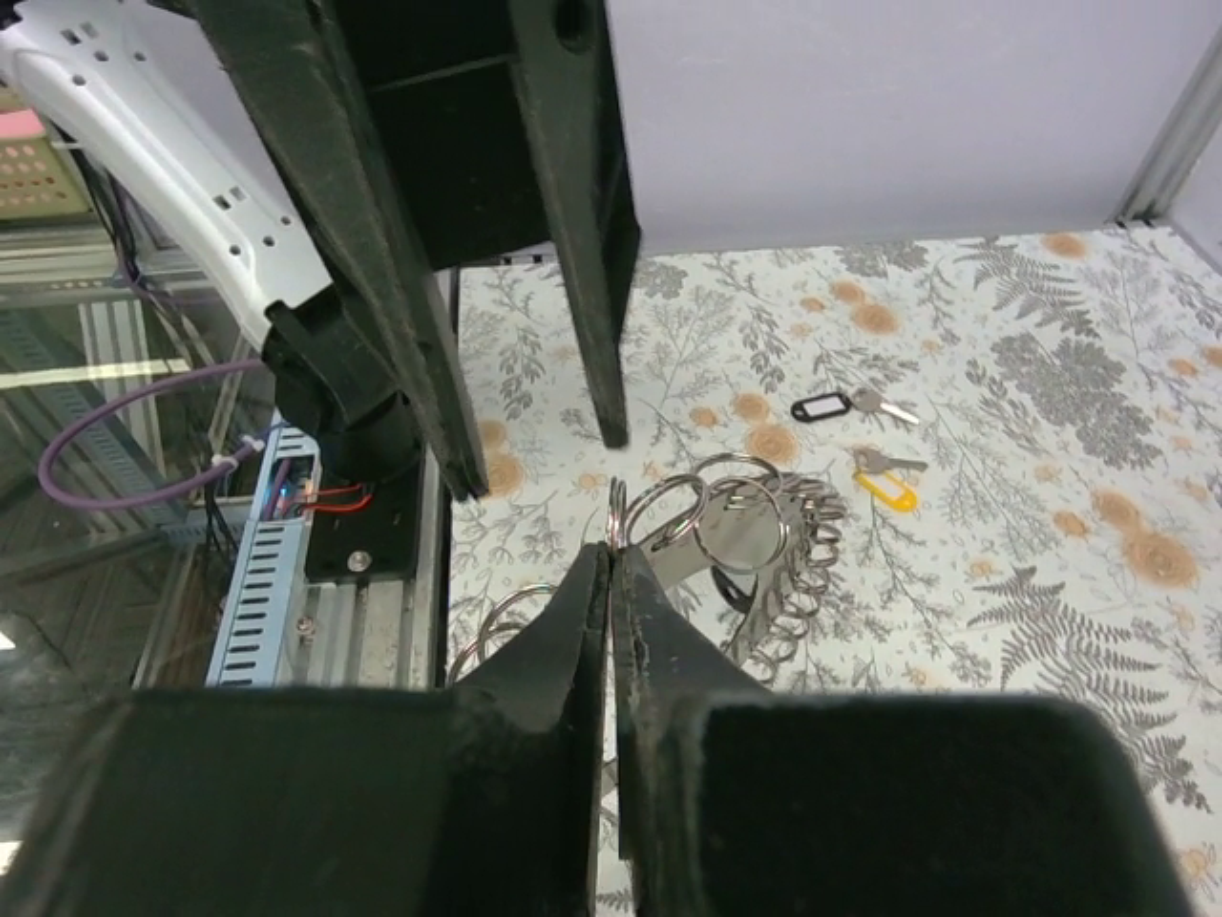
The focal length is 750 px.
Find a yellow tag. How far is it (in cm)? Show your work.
Pixel: (888, 488)
Opposite edges: (868, 474), (916, 509)
Size in pixels = √((916 - 868)² + (509 - 474)²) = 59 px
Physical size ≈ 4.0 cm
Depth = focal length · physical size / size in pixels = 750 · 4.0 / 59 = 50.8 cm
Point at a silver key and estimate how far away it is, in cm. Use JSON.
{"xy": [867, 400], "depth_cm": 58.0}
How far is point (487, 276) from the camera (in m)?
0.683
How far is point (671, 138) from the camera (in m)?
0.687
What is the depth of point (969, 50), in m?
0.652
